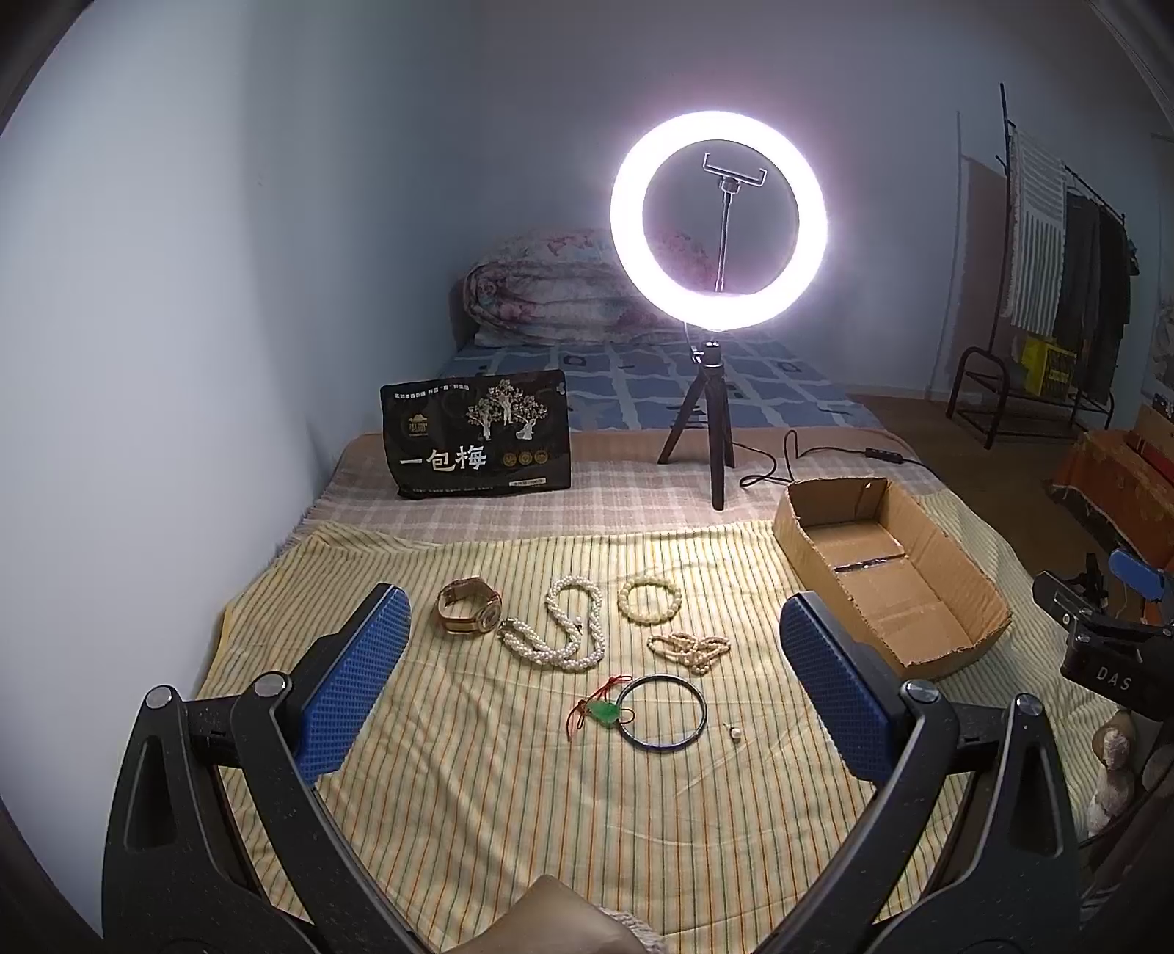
Operator: Estimate how far from the lens the gold watch is. Answer in cm. If it isn't there, say 'N/A'.
Robot: 40.6 centimetres
Operator: Find the black snack bag. Give the pixel, then the depth in cm. If it isn't there, say 'N/A'.
Robot: x=478, y=445, 55.0 centimetres
